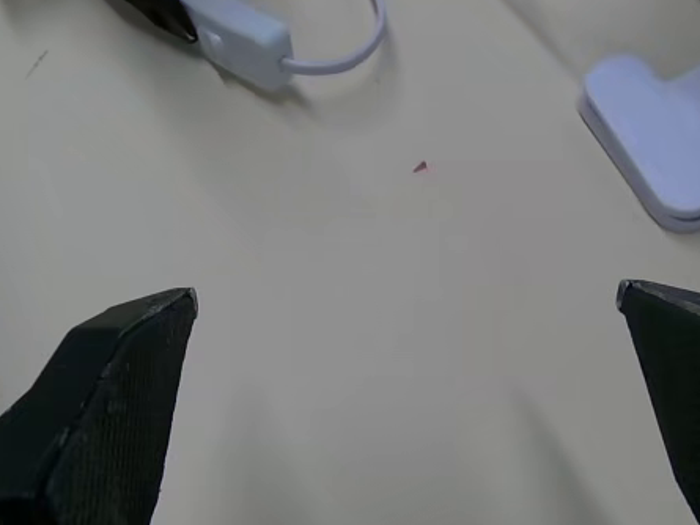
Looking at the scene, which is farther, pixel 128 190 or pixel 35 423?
pixel 128 190

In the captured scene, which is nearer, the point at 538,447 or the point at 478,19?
the point at 538,447

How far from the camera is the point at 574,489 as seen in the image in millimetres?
179

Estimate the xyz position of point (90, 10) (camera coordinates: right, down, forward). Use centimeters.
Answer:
(-11.1, -10.8, 26.1)

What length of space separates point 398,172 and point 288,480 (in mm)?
117

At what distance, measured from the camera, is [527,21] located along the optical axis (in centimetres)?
28.3

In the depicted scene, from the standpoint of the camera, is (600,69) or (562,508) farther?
(600,69)

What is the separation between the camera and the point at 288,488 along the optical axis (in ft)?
0.559

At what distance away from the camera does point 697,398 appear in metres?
0.081

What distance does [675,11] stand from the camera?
0.297 metres

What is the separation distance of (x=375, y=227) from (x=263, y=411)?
7.5 cm

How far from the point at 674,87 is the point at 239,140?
168 millimetres

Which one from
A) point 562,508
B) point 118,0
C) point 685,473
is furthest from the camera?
point 118,0

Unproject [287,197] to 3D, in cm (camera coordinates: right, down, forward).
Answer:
(-2.2, -2.3, 22.2)

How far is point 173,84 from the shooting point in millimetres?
244

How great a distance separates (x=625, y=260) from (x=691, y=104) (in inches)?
2.62

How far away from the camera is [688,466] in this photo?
0.083m

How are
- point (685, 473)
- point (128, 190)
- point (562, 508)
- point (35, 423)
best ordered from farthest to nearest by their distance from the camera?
point (128, 190) > point (562, 508) > point (685, 473) > point (35, 423)

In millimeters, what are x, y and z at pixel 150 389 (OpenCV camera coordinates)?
(-27, 17, 83)

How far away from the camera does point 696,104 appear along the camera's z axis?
23.0 cm

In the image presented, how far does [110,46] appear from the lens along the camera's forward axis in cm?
25.2

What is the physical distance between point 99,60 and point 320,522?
0.195 metres

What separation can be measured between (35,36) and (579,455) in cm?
25.8
